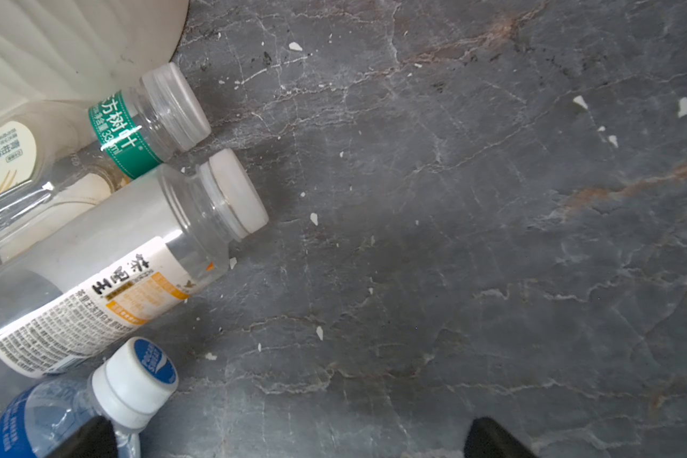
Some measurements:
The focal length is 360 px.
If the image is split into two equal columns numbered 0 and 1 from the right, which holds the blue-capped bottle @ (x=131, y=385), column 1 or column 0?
Column 1
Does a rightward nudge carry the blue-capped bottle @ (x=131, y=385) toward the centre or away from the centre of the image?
Toward the centre
